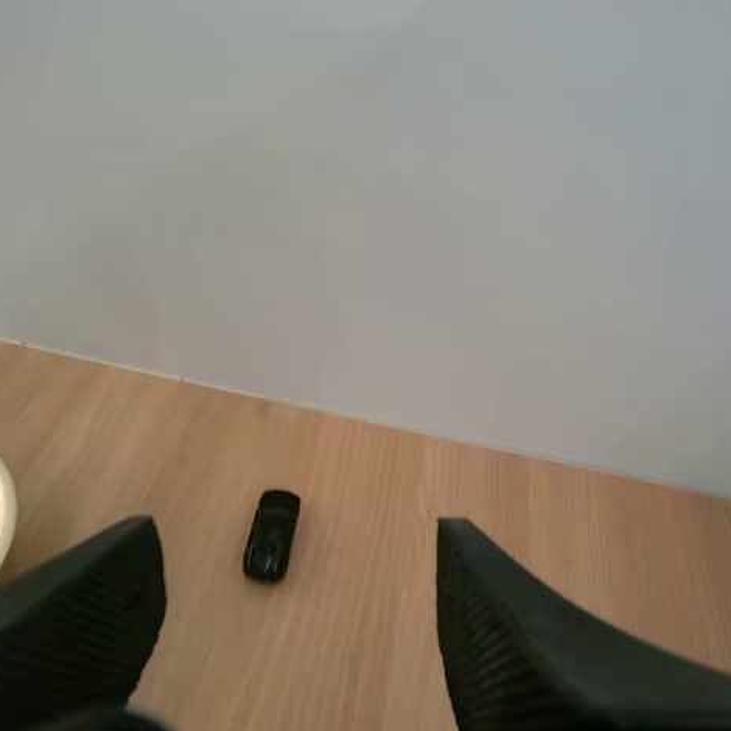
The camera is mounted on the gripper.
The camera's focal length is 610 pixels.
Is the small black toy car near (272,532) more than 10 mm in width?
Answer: Yes
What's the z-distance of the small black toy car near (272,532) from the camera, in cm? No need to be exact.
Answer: Its depth is about 38 cm.
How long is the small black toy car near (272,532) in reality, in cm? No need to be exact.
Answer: That's around 6 cm.
